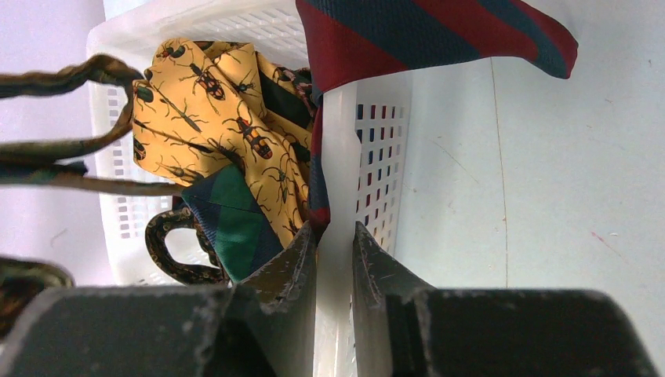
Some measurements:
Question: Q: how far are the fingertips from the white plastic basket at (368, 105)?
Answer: around 5.5 cm

